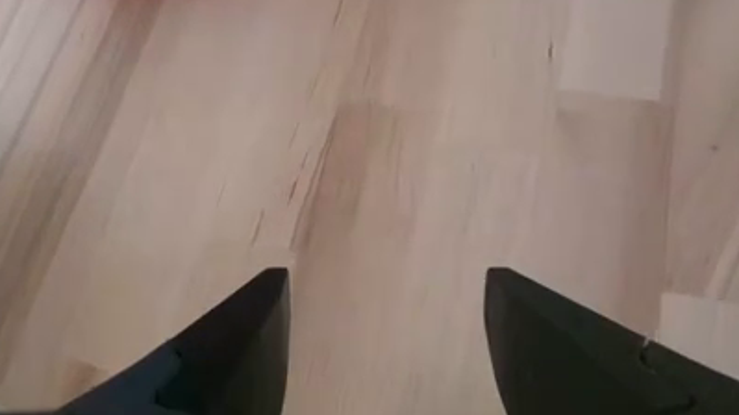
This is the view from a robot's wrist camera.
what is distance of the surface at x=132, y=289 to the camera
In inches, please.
The surface at x=132, y=289 lies at roughly 10.2 inches from the camera.

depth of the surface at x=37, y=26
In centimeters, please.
In camera coordinates, the surface at x=37, y=26 has a depth of 32.0 centimeters.

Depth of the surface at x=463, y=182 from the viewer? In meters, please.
The surface at x=463, y=182 appears at a camera distance of 0.257 meters.

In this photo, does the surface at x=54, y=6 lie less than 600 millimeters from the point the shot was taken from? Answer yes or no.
yes

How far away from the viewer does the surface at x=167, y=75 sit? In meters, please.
The surface at x=167, y=75 appears at a camera distance of 0.296 meters.

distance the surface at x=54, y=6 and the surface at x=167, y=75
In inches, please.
From the surface at x=54, y=6 to the surface at x=167, y=75 it is 3.6 inches.

